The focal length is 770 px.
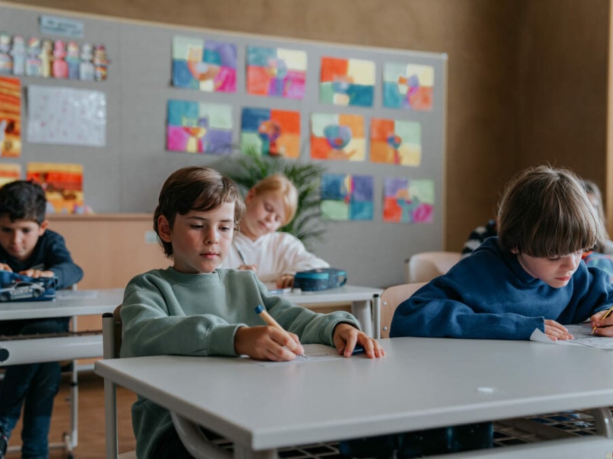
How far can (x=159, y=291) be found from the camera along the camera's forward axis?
4.68ft

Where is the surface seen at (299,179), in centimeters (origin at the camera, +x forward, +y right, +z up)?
(474, -5, 31)

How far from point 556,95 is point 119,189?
2981 millimetres

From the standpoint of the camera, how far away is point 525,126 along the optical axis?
5607 millimetres

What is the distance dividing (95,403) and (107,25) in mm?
2095

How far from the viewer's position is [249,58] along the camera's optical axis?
15.6ft

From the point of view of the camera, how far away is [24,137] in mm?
4134

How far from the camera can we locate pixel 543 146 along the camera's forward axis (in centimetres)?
543

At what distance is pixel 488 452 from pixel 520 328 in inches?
21.6

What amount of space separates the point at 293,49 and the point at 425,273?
2256 mm

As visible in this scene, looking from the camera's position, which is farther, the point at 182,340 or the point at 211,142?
the point at 211,142

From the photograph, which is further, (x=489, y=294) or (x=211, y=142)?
(x=211, y=142)

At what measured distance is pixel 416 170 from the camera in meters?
5.34

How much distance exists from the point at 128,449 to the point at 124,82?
2.37m

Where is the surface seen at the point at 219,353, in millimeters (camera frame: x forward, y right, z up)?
(1200, -135, -194)

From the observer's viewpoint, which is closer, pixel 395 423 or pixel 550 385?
pixel 395 423

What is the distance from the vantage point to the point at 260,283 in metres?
1.59

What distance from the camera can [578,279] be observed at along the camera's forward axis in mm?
1734

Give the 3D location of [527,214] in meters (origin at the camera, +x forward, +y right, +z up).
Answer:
(1.60, 0.46, 0.03)

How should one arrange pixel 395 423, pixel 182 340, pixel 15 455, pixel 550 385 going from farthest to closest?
pixel 15 455, pixel 182 340, pixel 550 385, pixel 395 423

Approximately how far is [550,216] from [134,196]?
3219 mm

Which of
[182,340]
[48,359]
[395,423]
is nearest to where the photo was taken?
[395,423]

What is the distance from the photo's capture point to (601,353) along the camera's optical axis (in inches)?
50.8
